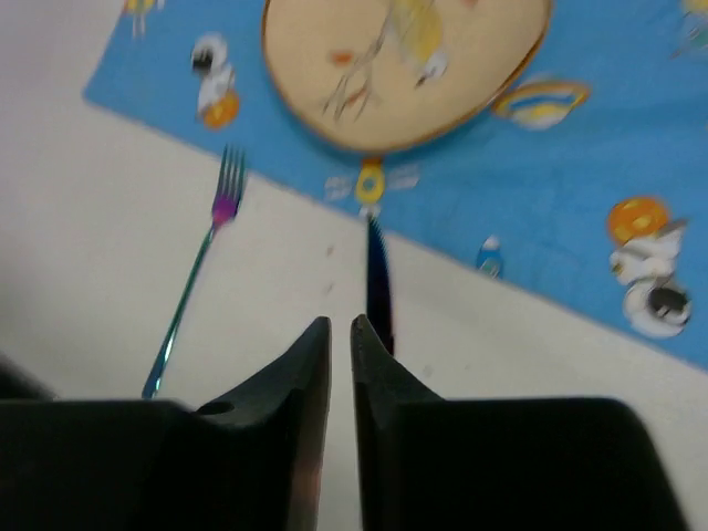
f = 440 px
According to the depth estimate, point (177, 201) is 0.362 metres from the camera.
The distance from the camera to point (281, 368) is 0.097 metres.
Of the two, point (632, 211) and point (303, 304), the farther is point (303, 304).
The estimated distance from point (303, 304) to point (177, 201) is 0.143 metres.
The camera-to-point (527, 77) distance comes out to 0.289 metres.
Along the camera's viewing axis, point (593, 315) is 0.266 metres out.
